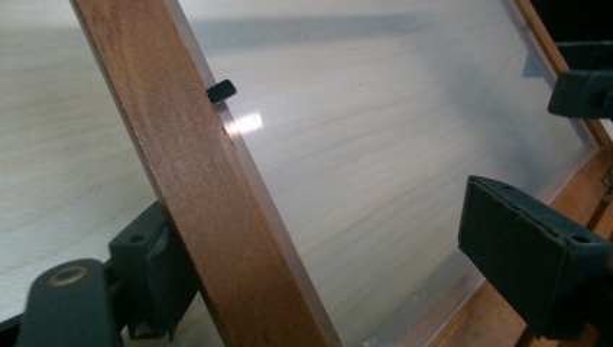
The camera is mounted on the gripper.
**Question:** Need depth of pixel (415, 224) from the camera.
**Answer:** 16.6 centimetres

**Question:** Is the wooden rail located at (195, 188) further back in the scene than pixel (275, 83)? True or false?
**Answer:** false

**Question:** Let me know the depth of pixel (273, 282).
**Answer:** 6.9 centimetres

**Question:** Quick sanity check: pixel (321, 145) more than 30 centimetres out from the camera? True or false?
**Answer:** false

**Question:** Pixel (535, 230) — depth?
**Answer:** 6.8 centimetres

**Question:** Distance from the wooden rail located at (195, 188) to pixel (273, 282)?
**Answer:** 2.7 centimetres

